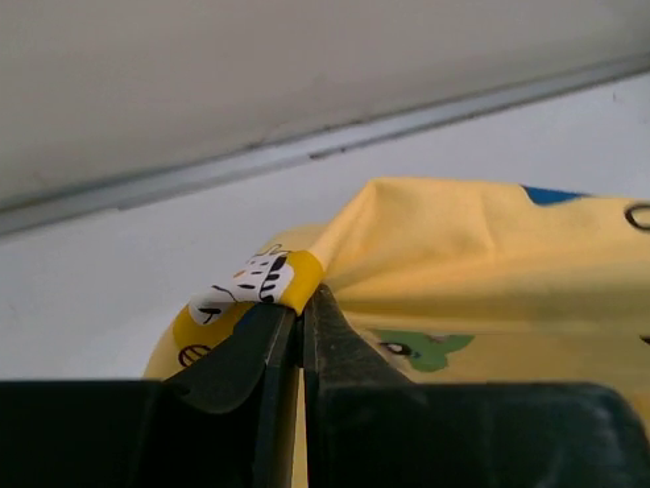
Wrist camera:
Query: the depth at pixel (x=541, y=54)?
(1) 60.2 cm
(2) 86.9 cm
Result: (1) 60.2 cm
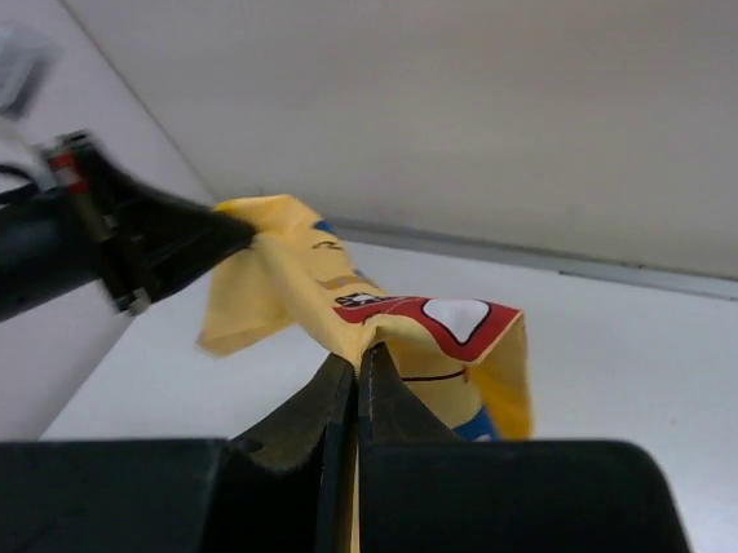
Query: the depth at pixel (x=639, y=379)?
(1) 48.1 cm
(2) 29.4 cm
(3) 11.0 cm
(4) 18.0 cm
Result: (1) 48.1 cm
